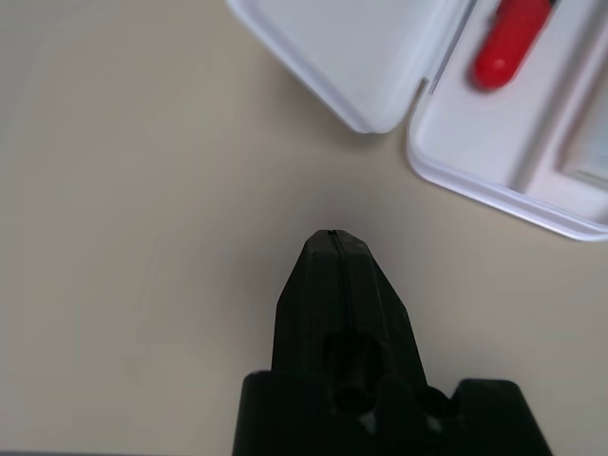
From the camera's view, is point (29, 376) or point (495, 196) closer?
point (495, 196)

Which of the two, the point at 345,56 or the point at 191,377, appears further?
the point at 191,377

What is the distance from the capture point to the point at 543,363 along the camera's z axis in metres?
0.130

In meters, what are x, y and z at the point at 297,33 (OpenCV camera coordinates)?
(-0.002, -0.063, 0.119)

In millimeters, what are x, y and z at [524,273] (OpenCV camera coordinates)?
(81, 16, 136)

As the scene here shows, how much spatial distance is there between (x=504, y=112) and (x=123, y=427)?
0.209 metres

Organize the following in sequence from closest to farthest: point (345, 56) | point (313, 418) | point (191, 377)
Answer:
point (313, 418) → point (345, 56) → point (191, 377)

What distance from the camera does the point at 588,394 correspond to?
12.6cm

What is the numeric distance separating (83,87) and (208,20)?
0.077m

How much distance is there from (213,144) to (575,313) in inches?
6.31

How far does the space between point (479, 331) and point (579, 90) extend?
9.7 cm

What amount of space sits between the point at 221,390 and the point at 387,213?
102 mm

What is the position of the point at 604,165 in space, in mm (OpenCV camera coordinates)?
(107, -23, 132)

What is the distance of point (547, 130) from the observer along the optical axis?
139 millimetres

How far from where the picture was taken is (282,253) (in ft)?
0.527

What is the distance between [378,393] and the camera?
0.060m

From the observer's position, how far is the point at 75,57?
0.200 metres

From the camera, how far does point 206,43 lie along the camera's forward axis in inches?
7.13

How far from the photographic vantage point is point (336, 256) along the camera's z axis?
0.091 meters

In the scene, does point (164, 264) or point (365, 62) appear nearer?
point (365, 62)

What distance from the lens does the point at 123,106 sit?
18.9 cm

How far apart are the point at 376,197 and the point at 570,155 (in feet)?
0.235

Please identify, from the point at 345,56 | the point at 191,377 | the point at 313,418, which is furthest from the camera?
the point at 191,377
